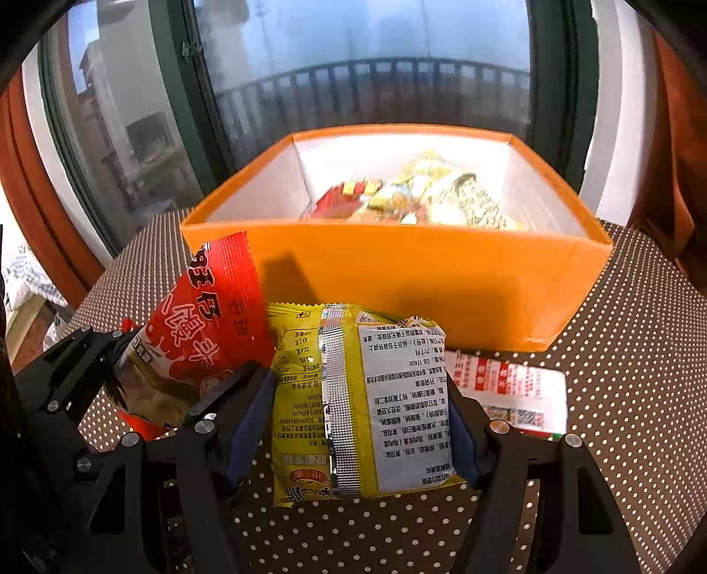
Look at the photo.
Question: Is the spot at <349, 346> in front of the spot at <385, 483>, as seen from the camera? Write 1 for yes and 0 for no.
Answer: 0

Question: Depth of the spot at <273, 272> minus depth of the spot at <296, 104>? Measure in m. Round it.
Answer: Approximately -0.30 m.

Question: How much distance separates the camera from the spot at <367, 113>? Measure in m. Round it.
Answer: Approximately 0.45 m.

